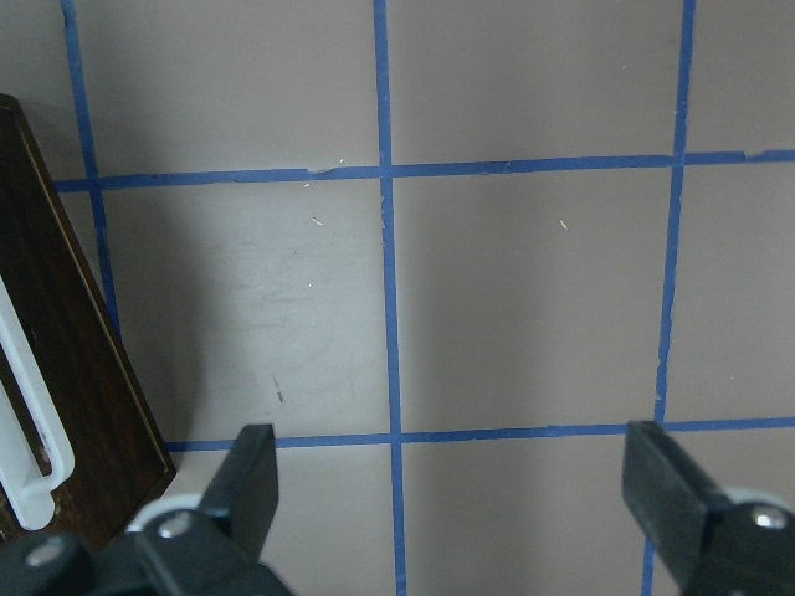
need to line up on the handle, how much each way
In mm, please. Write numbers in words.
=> Left two hundred forty-two millimetres; down one hundred fourteen millimetres.
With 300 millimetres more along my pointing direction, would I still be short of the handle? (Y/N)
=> N.
